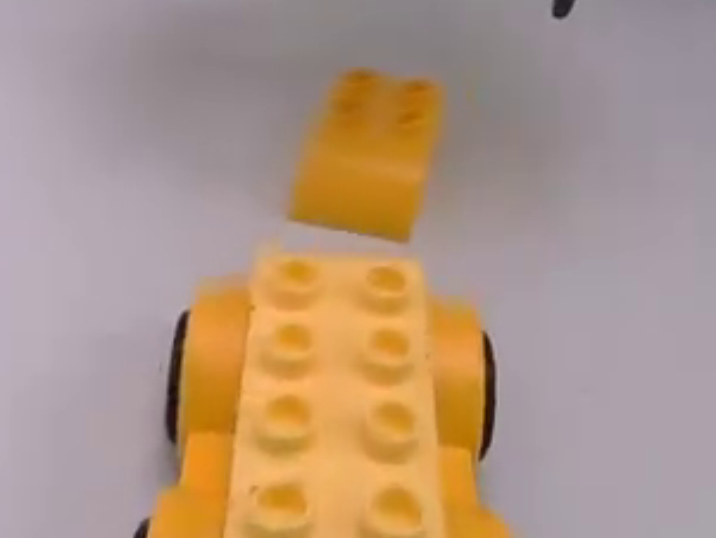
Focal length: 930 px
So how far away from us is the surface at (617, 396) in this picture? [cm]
21.3
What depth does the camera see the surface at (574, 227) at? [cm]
25.8
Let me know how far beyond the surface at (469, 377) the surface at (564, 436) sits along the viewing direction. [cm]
3.1
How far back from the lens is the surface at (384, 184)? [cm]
24.0
